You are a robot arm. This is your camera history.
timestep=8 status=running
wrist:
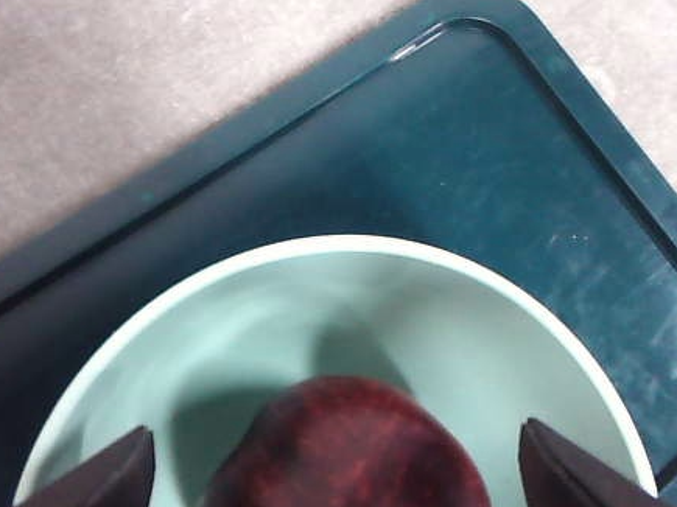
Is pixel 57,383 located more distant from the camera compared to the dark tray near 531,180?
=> no
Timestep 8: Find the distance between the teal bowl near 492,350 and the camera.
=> approx. 16.0 cm
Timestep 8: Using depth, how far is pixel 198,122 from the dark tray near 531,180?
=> approx. 10.0 cm
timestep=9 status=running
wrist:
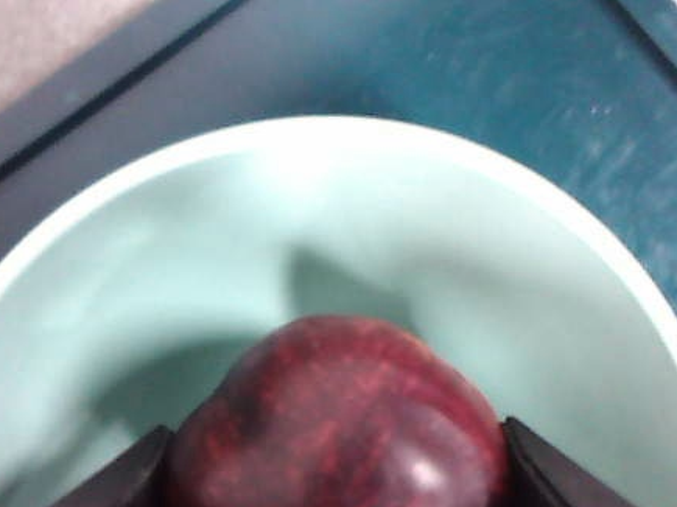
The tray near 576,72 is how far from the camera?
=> approx. 17.9 cm
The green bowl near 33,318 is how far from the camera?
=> approx. 11.2 cm
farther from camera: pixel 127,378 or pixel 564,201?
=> pixel 127,378
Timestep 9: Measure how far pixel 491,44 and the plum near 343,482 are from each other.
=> approx. 12.3 cm
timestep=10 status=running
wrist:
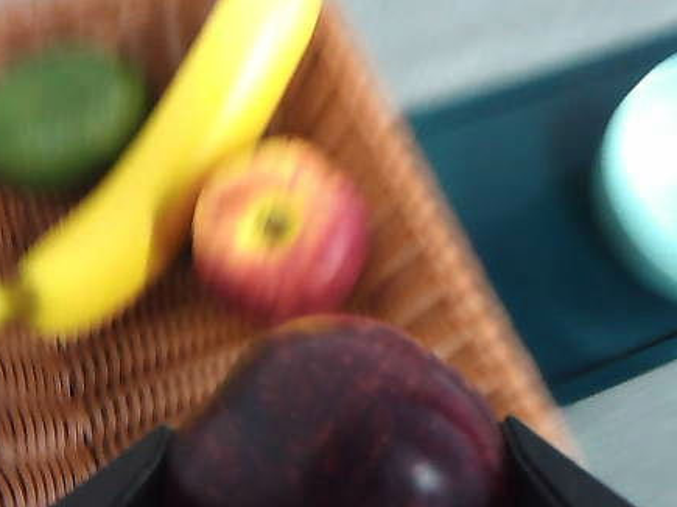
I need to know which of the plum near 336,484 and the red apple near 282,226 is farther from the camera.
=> the red apple
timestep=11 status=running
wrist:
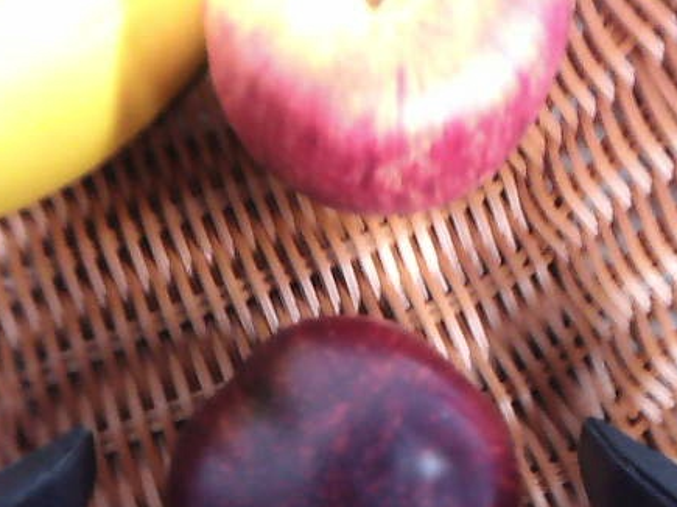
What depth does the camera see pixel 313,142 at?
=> approx. 12.4 cm
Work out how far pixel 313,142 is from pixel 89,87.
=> approx. 4.8 cm
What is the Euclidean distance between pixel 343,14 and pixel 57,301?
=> approx. 9.7 cm
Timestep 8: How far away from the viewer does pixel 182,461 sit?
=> approx. 17.7 cm
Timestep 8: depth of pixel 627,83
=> approx. 23.3 cm
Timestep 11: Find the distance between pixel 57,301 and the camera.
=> approx. 16.7 cm
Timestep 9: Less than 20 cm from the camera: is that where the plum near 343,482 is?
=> yes
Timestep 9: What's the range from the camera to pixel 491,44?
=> approx. 17.8 cm
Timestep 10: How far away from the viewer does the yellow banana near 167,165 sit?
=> approx. 29.0 cm
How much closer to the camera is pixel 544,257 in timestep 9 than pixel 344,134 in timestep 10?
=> 18.4 cm
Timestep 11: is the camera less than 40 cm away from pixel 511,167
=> yes
